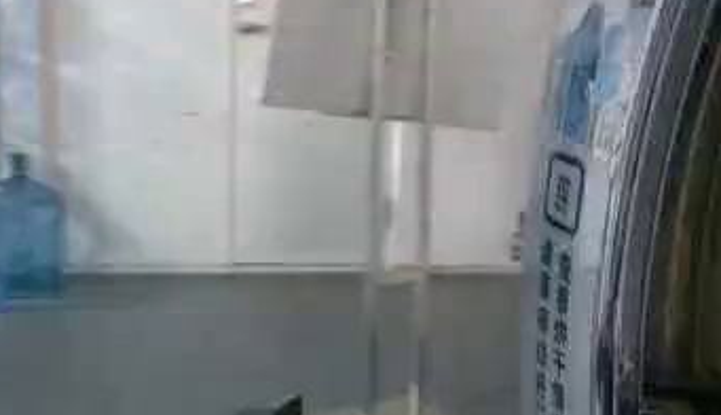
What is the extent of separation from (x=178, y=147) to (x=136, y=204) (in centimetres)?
31.9

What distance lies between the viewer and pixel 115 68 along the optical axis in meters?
3.237

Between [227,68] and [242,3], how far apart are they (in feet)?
0.983

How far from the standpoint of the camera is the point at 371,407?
1.260 meters

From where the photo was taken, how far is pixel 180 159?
3.260 m

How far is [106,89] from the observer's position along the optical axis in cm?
323.7

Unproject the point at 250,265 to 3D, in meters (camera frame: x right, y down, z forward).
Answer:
(-0.502, 0.273, 3.301)

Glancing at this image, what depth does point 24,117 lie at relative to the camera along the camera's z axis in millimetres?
3214

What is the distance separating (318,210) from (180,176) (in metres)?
0.634

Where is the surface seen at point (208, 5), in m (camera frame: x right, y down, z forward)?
(-0.669, -0.894, 3.240)

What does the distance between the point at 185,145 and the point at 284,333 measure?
1417mm

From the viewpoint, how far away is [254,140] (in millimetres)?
3272

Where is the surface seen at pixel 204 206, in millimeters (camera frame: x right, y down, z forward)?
(-704, 0, 3274)

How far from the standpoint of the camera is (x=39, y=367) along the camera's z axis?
1.772 meters

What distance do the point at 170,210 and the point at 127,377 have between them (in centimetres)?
165.2

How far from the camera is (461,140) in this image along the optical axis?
3143mm

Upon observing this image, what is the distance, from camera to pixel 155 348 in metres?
1.954
